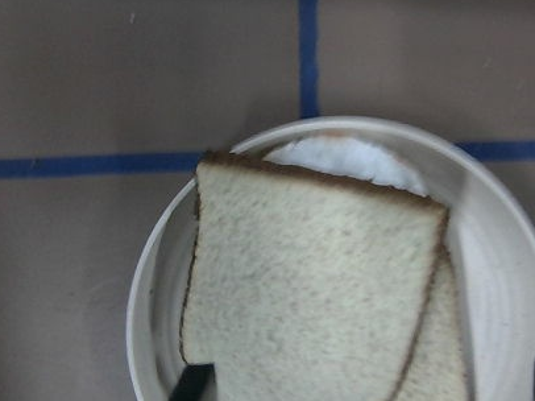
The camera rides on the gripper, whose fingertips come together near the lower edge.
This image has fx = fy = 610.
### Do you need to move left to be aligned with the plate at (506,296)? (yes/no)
No.

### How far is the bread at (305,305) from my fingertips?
0.105 m.

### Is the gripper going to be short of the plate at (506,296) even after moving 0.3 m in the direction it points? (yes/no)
No.

